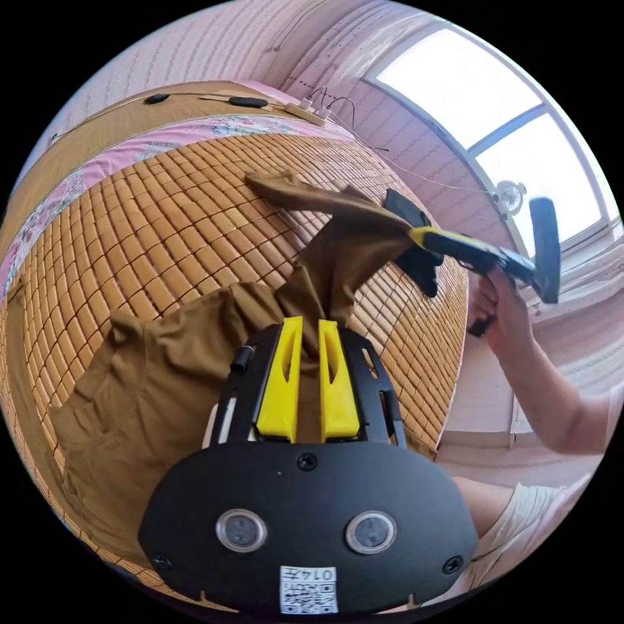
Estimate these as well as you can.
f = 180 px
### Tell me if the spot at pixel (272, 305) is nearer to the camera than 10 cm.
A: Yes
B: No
B

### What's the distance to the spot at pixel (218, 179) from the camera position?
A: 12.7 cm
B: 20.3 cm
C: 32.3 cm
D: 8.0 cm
B

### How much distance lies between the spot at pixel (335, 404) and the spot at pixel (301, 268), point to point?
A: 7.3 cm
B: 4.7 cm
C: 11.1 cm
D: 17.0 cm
D

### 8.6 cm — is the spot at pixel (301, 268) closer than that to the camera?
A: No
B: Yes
A

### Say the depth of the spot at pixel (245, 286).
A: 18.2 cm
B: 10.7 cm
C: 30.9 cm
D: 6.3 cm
A

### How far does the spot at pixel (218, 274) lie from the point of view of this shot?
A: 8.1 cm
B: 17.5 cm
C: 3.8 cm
B

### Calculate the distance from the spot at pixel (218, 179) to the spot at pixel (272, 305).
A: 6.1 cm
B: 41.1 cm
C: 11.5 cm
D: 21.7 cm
D

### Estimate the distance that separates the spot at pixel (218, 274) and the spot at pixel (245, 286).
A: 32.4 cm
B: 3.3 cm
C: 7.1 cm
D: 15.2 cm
B

